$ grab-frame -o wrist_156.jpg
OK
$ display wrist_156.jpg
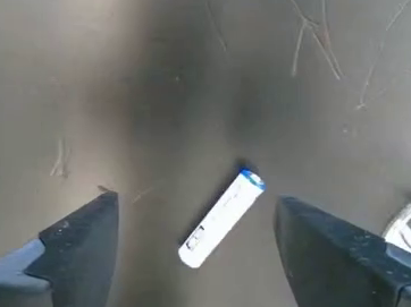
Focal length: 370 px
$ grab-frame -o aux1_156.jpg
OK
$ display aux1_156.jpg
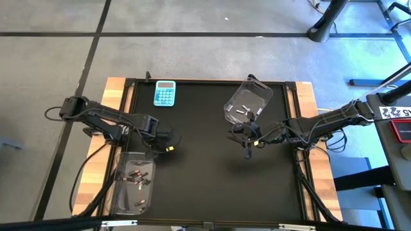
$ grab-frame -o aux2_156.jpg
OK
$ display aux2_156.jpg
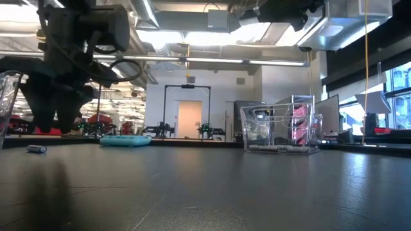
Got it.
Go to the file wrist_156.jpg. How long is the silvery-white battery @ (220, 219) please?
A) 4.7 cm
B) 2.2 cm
A
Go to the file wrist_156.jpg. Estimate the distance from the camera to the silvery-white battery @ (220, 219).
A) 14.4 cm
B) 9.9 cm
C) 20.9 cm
A
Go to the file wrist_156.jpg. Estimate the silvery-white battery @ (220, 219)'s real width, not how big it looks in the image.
1.1 cm.
